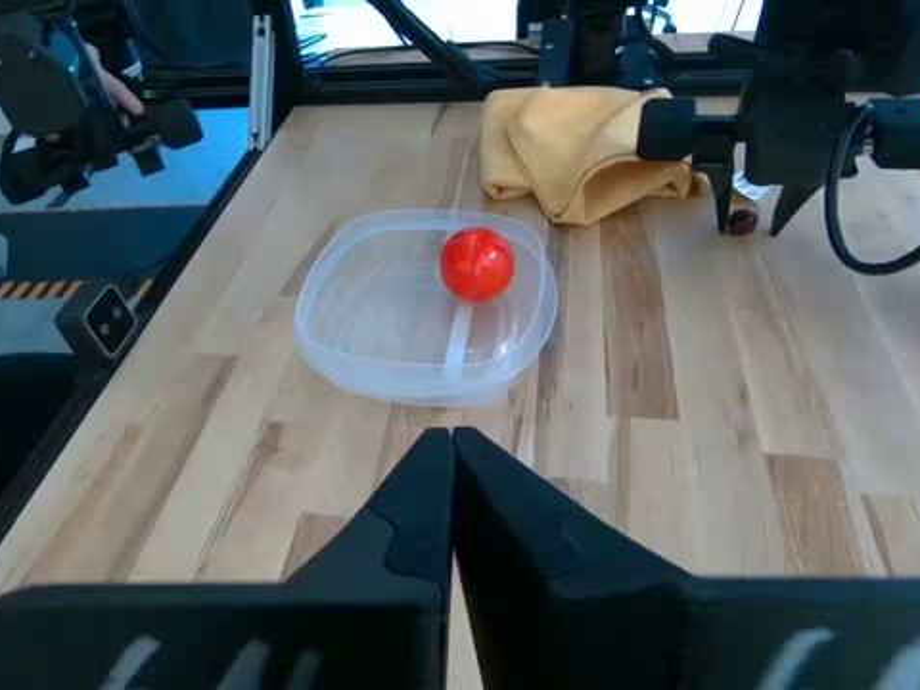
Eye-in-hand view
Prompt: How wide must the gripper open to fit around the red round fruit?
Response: 53 millimetres.

